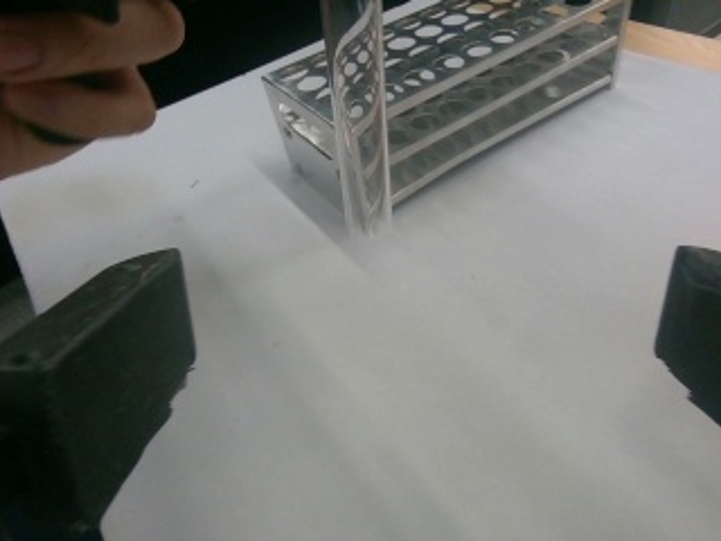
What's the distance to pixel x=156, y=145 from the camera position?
roughly 440 millimetres
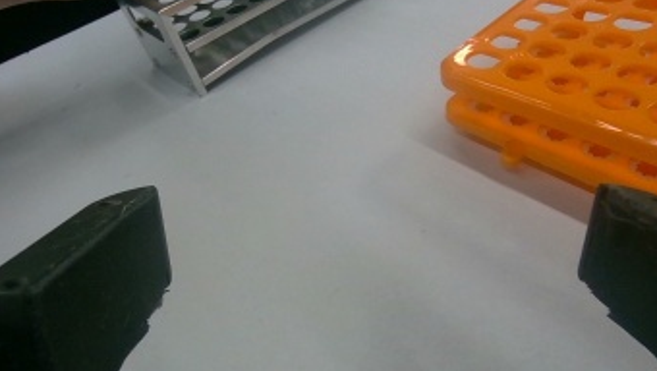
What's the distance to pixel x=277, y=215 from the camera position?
roughly 243 millimetres
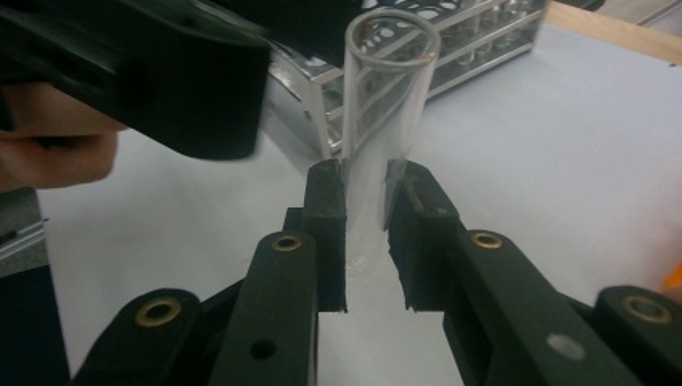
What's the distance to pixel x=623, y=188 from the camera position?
roughly 228 millimetres
